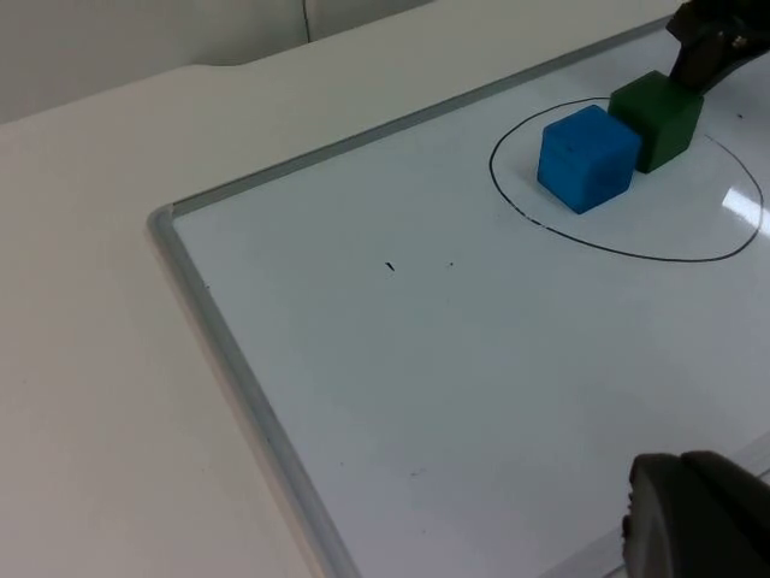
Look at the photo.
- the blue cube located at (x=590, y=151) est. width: 7.8 cm
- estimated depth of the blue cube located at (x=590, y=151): 51.8 cm
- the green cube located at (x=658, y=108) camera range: 54.5 cm
